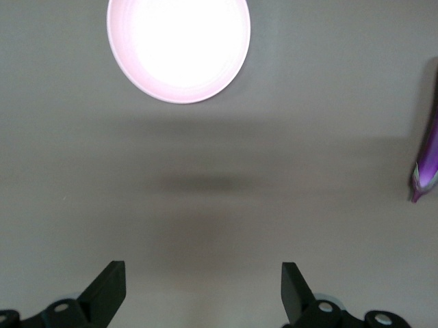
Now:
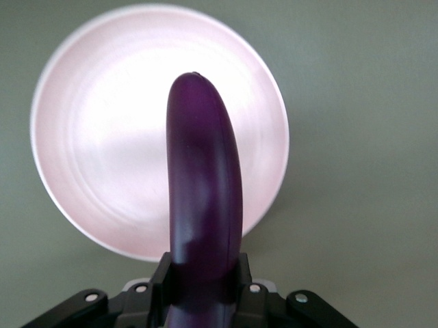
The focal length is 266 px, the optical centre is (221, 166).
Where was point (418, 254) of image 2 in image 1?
[300, 150]
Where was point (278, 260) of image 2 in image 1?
[223, 127]
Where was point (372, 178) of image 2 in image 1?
[287, 96]
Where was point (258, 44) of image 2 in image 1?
out of view
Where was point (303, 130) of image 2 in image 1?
[258, 54]
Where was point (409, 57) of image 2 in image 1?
[326, 32]
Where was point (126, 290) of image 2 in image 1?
on the gripper
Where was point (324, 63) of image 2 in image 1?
[280, 19]
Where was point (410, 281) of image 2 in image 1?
[291, 165]
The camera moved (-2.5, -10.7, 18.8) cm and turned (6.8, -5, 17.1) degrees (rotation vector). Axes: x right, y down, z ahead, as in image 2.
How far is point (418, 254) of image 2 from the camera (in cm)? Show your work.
Same point in image 1: (300, 150)
Lens distortion: small
Without the rotation = (300, 150) rotated by (-6.8, 5, -17.1) degrees = (321, 155)
Parallax in y = 155 - 254 = -99 px
Pixels from centre = 155 - 166 = -11 px
Depth = (focal length · move down - pixels from centre · move ahead) / parallax = (266 · (-10.7) - (-11) · 18.8) / (-99) = (-2846.2 - (-206.8)) / (-99) = -2639.4 / (-99) = 26.7 cm
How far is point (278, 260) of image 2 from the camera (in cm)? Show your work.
Same point in image 1: (223, 127)
Lens distortion: small
Without the rotation = (223, 127) rotated by (-6.8, 5, -17.1) degrees = (239, 156)
Parallax in y = 156 - 260 = -104 px
Pixels from centre = 156 - 166 = -10 px
Depth = (focal length · move down - pixels from centre · move ahead) / parallax = (266 · (-10.7) - (-10) · 18.8) / (-104) = (-2846.2 - (-188)) / (-104) = -2658.2 / (-104) = 25.6 cm
